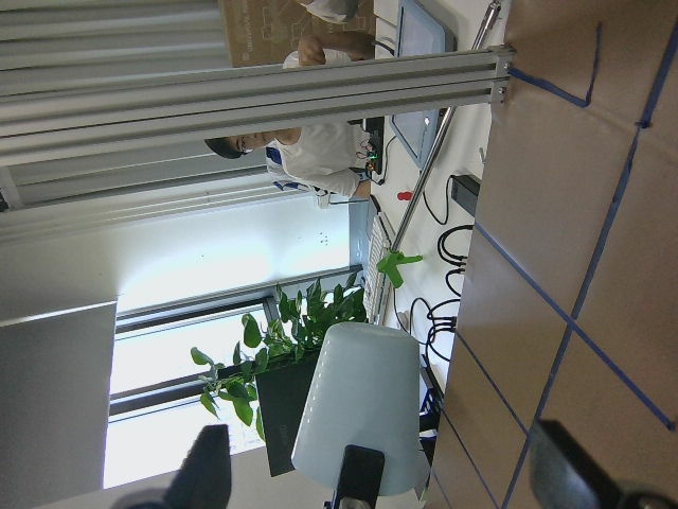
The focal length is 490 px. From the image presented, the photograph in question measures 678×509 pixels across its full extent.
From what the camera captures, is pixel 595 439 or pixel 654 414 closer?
pixel 654 414

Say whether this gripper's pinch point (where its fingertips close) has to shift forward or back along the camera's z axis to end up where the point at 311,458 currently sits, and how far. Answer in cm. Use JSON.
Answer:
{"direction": "forward", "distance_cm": 13.5}

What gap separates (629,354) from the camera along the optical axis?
52.2 centimetres

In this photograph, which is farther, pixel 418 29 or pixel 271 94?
pixel 418 29

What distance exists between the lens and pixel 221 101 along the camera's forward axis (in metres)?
0.532

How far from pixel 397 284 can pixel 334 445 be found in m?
0.966

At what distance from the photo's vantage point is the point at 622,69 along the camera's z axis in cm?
46.4

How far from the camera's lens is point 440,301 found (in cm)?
114.5

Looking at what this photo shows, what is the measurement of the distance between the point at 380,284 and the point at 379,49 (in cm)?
65.4

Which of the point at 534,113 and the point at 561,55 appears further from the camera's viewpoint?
the point at 534,113

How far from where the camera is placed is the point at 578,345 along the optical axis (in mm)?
598

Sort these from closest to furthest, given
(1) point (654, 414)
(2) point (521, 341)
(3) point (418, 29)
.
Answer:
(1) point (654, 414) → (2) point (521, 341) → (3) point (418, 29)

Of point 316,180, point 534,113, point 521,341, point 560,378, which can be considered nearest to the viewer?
point 534,113

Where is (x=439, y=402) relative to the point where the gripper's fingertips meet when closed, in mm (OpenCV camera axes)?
(232, 311, 1067)

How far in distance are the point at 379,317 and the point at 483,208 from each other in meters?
0.902

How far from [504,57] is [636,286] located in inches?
12.10

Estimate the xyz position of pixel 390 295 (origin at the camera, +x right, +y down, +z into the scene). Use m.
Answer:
(0.149, 0.124, 1.493)

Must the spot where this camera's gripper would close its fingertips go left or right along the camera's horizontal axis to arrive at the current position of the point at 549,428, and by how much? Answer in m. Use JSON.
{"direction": "right", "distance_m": 0.046}

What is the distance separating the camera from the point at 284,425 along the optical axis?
1.204 metres

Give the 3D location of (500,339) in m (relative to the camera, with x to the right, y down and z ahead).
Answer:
(0.250, 0.134, 0.775)

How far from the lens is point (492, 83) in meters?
0.614

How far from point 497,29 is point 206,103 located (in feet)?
1.552

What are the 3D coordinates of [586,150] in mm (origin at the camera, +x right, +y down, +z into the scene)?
(262, -112, 527)

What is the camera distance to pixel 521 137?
24.69 inches

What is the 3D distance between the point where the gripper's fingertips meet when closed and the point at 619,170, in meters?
0.447

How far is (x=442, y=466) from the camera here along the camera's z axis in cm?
113.6

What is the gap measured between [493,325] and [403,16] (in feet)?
2.081
